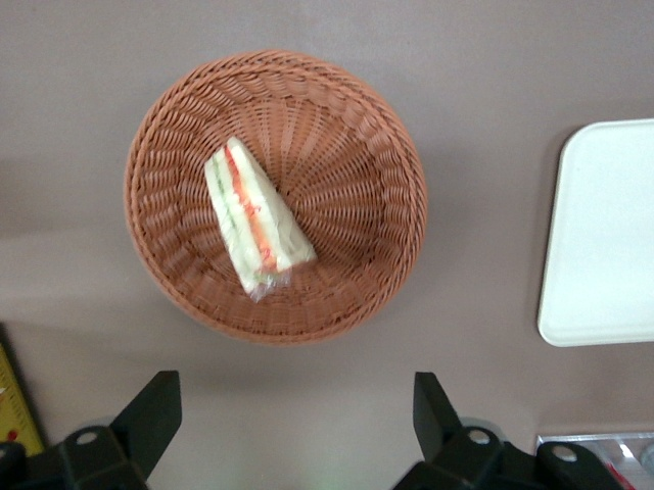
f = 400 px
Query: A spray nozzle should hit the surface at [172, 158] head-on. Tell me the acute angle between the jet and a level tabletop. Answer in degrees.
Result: about 31°
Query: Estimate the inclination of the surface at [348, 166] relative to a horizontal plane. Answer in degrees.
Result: about 7°
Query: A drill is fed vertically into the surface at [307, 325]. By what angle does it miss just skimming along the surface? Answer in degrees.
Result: about 32°
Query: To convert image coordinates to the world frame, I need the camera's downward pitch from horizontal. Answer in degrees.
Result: about 69°
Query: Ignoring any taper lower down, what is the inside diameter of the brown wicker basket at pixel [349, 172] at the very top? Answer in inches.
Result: about 10.7 inches
